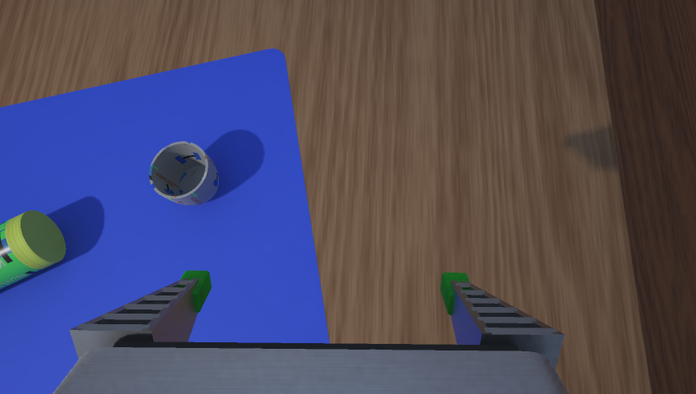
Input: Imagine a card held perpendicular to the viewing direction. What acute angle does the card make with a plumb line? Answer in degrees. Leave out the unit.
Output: 72
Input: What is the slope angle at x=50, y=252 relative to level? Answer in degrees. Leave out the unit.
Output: 90
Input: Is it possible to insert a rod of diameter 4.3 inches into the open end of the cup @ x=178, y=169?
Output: Nope
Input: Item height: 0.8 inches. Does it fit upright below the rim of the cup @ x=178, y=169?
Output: Yep
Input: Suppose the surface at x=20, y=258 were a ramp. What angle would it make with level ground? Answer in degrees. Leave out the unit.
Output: 49
